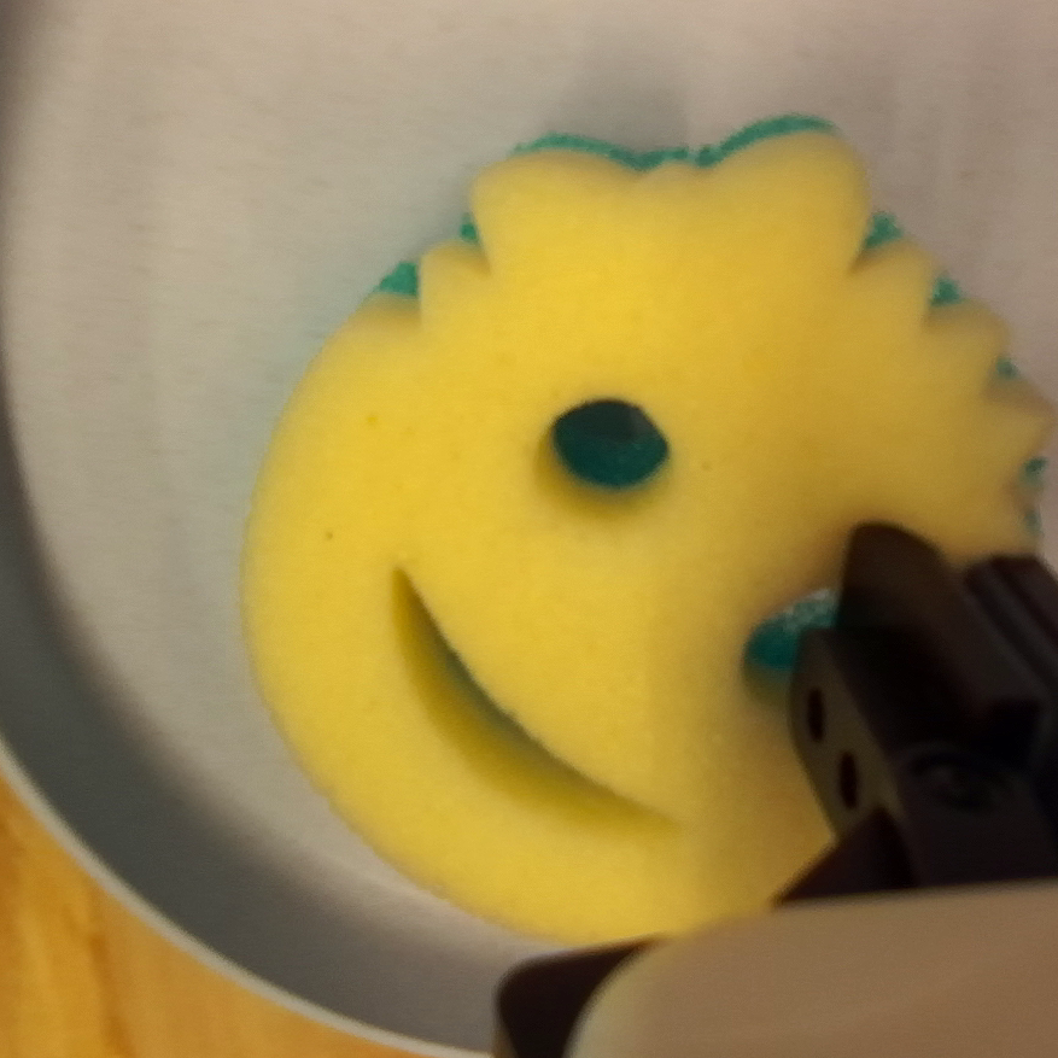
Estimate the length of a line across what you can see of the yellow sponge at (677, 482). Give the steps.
True span ≈ 9.7 cm
Endpoints: (358, 831), (902, 239)
Span in the image = sqrt((902 - 358)^2 + (831 - 239)^2) = 804 px
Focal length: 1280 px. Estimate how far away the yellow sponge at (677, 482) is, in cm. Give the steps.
Depth = focal length * true span / span in the image = 1280 * 9.7 / 804 = 15.4 cm
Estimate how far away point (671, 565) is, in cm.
15.2
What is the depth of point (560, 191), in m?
0.139
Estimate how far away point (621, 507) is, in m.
0.155
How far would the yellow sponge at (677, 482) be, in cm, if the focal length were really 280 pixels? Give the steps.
Depth = focal length * true span / span in the image = 280 * 9.7 / 804 = 3.4 cm
